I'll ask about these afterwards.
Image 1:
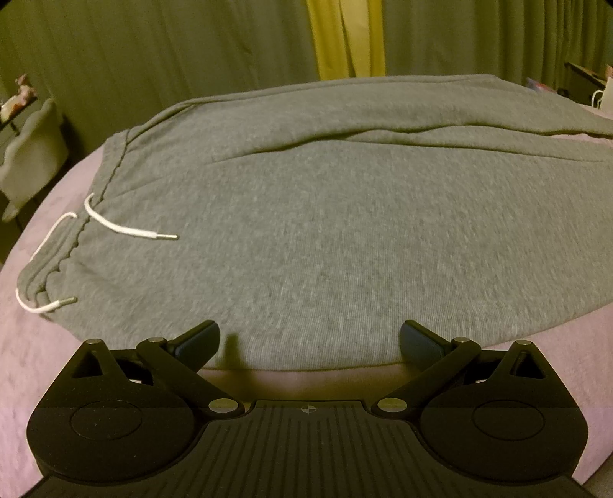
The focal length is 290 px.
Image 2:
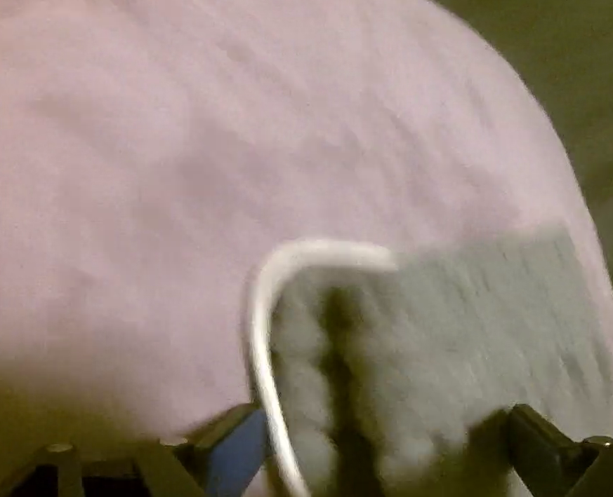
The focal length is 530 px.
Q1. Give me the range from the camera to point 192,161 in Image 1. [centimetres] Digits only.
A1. 28.0

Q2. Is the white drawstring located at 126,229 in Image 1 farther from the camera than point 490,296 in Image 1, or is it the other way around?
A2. white drawstring located at 126,229 in Image 1

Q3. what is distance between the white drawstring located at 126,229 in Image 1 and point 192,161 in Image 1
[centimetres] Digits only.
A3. 10.1

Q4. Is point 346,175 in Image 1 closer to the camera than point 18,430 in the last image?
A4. no

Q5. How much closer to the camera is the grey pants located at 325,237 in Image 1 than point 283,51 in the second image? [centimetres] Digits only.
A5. 4.8

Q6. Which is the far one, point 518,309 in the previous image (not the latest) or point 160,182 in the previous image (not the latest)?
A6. point 160,182 in the previous image (not the latest)

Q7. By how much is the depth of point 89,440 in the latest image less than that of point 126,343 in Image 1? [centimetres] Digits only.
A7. 2.7

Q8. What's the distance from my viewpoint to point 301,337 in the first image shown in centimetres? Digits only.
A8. 16.5

